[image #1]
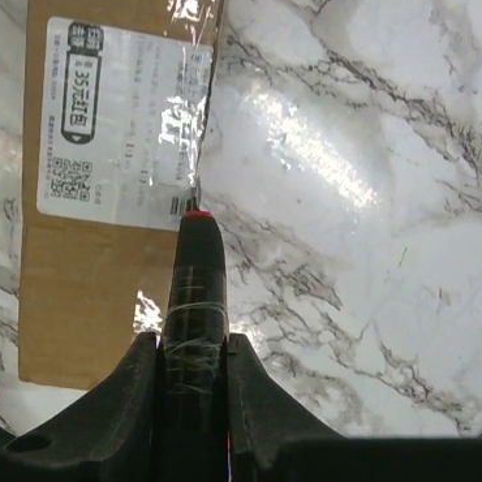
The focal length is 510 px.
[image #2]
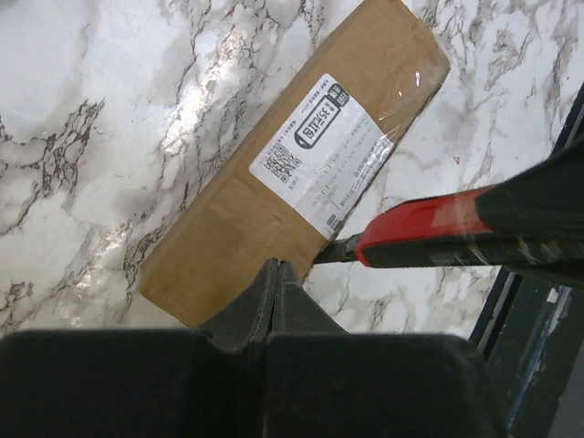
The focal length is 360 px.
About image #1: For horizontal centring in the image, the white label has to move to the right.
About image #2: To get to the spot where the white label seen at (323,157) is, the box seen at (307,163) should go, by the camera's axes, 0.4 inches to the right, 0.2 inches up and 0.1 inches forward.
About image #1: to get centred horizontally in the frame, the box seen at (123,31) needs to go right.
